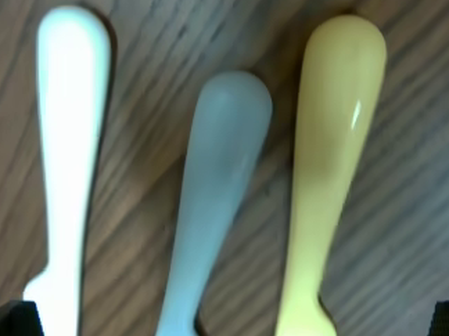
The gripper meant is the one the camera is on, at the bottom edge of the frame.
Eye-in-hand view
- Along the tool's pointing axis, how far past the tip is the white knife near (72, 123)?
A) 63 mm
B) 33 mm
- A)
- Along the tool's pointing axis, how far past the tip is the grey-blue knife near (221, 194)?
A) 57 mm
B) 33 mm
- A)
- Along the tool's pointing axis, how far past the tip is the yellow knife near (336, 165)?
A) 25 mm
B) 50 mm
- B)
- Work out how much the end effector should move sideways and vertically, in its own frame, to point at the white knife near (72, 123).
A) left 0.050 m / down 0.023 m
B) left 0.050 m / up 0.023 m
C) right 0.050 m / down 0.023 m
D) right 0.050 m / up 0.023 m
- B)
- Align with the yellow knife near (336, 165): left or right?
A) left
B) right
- B)
